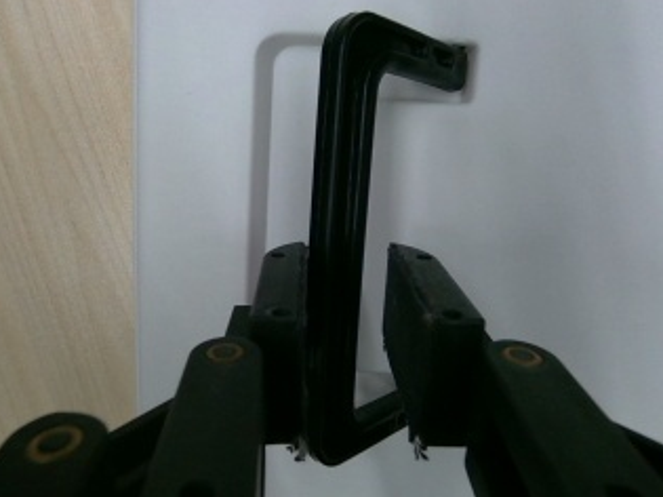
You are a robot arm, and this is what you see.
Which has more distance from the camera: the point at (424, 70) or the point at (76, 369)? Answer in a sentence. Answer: The more distant is the point at (76, 369).
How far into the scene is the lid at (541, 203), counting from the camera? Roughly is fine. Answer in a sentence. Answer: The lid at (541, 203) sits about 134 millimeters away.
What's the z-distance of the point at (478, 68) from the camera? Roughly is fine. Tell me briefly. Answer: 124 millimeters from the camera.
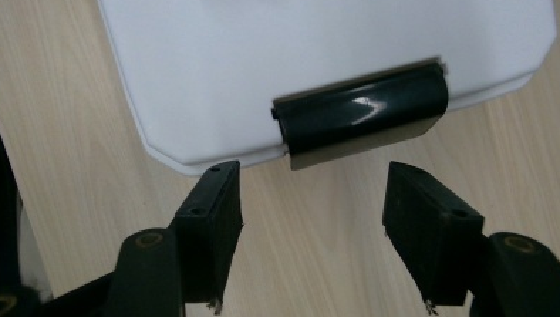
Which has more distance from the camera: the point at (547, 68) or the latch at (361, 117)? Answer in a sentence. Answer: The more distant is the point at (547, 68).
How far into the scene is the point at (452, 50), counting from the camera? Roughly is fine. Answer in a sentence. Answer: The point at (452, 50) sits about 122 millimeters away.
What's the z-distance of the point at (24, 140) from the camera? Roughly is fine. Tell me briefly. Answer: 254 millimeters from the camera.
